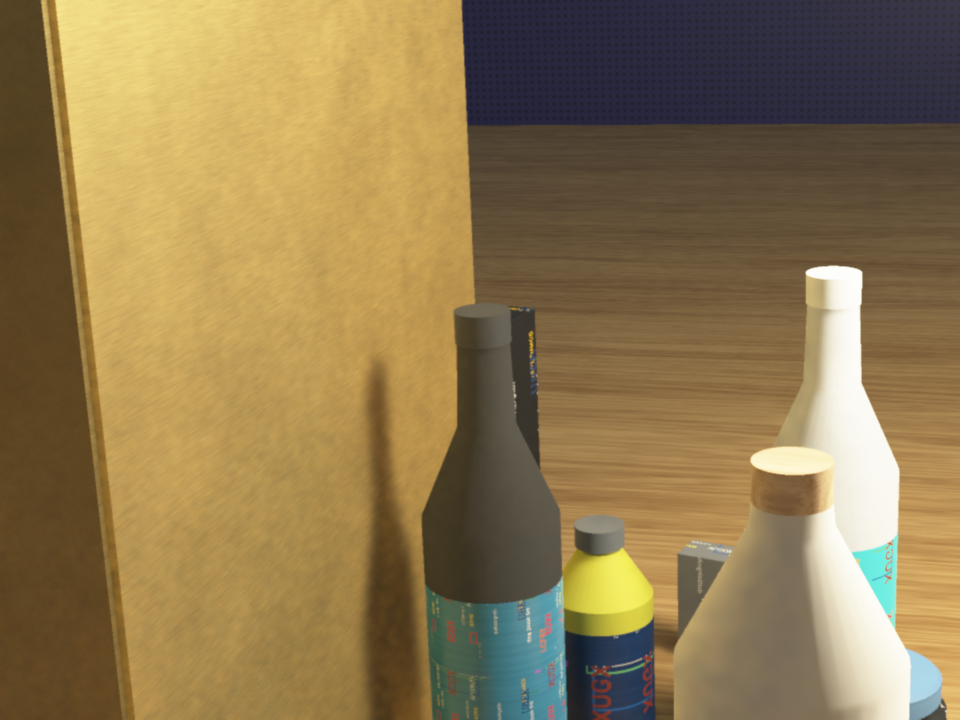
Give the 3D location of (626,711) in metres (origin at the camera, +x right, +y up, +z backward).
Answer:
(0.088, -0.211, -1.012)

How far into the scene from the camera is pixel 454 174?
1.034 meters

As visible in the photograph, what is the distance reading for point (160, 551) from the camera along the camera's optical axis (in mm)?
691

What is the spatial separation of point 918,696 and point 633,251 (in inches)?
60.09

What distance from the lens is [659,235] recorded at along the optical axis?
247.1 centimetres

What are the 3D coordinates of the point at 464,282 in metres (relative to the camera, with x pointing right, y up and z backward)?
(-0.010, 0.049, -1.062)

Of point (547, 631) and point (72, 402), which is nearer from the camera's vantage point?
point (72, 402)

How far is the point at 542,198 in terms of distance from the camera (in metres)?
2.788

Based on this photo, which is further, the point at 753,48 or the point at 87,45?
the point at 753,48

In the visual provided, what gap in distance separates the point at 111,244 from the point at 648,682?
0.508m

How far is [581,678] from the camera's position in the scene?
3.304ft

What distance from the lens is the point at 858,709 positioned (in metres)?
0.599

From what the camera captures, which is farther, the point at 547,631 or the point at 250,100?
the point at 547,631

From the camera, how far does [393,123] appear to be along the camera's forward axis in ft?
3.046

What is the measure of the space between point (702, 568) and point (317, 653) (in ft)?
1.172

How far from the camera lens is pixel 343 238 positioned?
0.866 metres

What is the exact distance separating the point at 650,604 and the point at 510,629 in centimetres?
14.2
